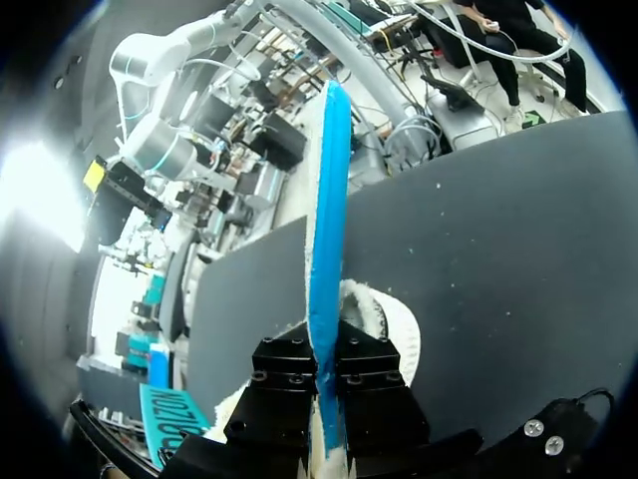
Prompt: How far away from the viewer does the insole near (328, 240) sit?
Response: 2.9 inches

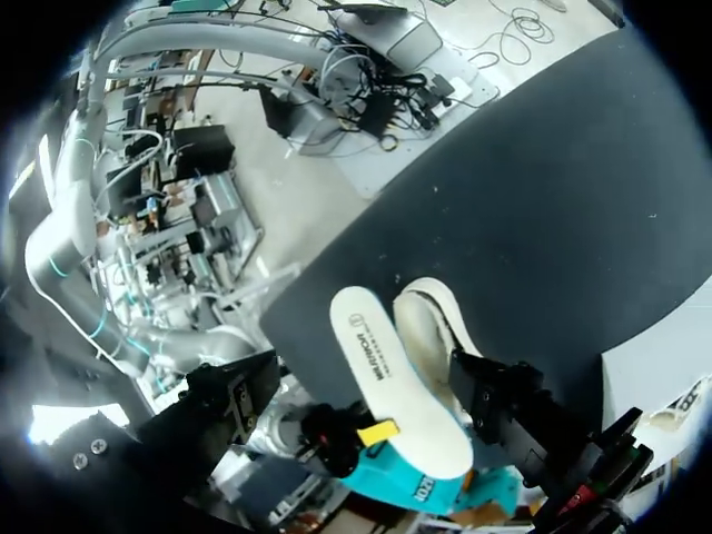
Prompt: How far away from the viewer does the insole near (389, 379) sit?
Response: 8.2 inches

